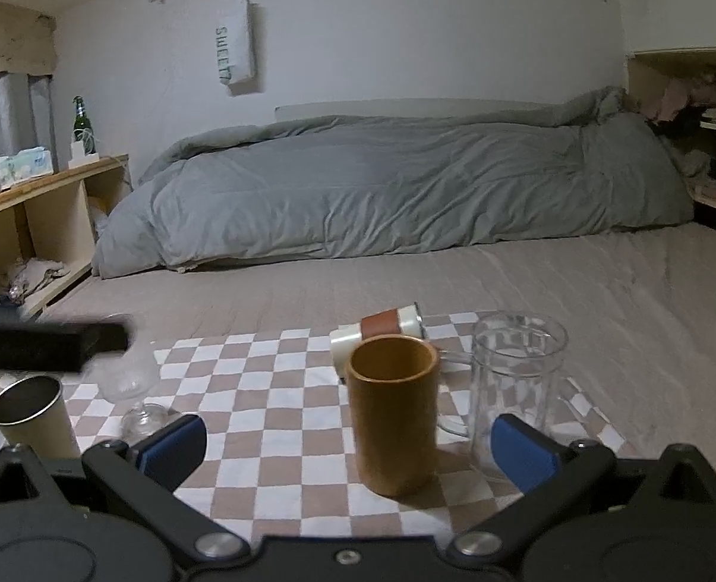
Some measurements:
**Is pixel <0, 480> or pixel <393, 98> the nearer one?**
Pixel <0, 480> sits closer.

**What's the z-distance of pixel <669, 4> from the camera?**
I'd say 40.3 in.

**What distance separates pixel <192, 158> from the camera?**
I'd estimate 49.9 in.

**Which lies at a shorter distance from the camera: pixel <689, 431> or pixel <133, 490>?**
Pretty sure it's pixel <133, 490>.

